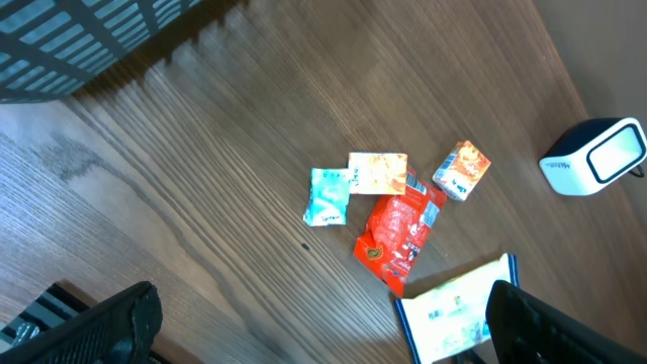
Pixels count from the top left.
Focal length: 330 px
Query: Bucketing x into two bins where bin 0 is the right half, which does the orange carton at (459, 173) fall in, column 1 or column 0?
Result: Column 0
Query: Hand placement for shoving the red pouch toward the gripper: right or left side of it, from the camera's view?
Result: Right
